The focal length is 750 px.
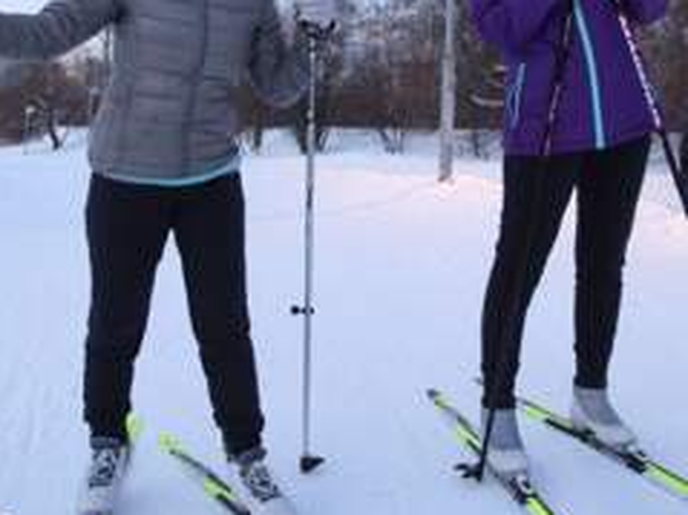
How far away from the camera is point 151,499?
2.64 m

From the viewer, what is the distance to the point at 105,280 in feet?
7.99

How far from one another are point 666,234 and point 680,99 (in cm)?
1089

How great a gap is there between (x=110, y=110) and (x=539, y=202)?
4.90 feet

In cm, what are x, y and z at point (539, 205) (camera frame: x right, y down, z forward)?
(69, -20, 265)

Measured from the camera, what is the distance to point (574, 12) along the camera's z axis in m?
2.57

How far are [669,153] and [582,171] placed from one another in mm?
307

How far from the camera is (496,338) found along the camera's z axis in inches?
110

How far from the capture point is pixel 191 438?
3.14 metres

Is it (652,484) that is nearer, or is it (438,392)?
(652,484)

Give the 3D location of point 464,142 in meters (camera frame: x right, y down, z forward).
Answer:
(4.84, -4.69, 29.50)

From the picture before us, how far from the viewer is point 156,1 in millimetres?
2362

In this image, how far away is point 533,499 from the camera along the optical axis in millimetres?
2504

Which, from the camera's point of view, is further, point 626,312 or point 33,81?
point 33,81

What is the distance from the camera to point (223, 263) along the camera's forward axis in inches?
97.5

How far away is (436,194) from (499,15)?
9.58m

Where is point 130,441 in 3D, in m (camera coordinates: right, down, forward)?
(-0.80, 0.67, 3.04)

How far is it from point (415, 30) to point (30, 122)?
36431 millimetres

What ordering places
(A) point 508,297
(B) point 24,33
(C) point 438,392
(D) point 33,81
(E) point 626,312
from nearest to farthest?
(B) point 24,33, (A) point 508,297, (C) point 438,392, (E) point 626,312, (D) point 33,81

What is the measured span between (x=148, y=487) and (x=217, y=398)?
424 mm

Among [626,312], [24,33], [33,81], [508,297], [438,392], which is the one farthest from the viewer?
[33,81]

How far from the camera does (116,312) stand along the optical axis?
8.13ft

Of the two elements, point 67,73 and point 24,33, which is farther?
point 67,73
